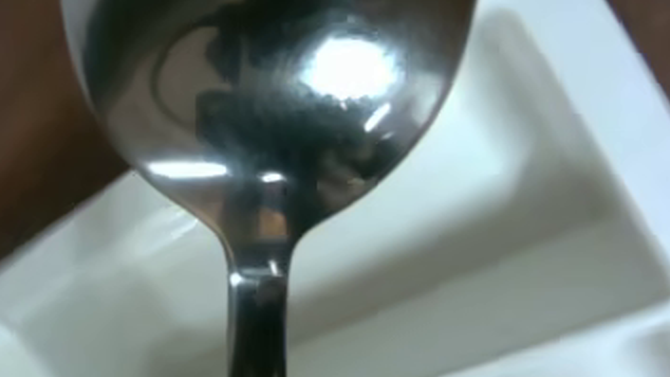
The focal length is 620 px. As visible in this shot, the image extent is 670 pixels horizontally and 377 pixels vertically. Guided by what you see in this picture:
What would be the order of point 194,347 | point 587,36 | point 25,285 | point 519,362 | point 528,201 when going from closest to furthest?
1. point 587,36
2. point 519,362
3. point 528,201
4. point 25,285
5. point 194,347

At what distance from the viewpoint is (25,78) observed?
27.3 cm

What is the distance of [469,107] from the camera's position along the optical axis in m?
0.217

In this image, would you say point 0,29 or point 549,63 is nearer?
point 549,63

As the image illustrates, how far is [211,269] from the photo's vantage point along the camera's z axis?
0.906ft

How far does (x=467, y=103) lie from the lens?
0.216 m

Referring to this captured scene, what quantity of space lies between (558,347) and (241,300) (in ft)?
0.448

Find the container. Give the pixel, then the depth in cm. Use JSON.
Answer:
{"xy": [541, 268], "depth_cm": 22.2}

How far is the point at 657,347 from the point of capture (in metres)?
0.230

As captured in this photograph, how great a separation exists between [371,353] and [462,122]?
0.095 m

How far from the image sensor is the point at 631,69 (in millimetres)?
158

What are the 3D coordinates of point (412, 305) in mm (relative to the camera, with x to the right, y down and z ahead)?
(30, 47, 249)

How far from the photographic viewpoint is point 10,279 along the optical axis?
25.3 centimetres

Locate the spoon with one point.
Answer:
(276,42)

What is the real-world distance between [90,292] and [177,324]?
4.5 cm

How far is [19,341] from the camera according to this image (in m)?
0.269

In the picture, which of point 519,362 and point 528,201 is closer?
point 519,362

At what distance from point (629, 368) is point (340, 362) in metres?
0.105

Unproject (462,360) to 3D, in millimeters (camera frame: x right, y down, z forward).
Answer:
(41, 57, 210)
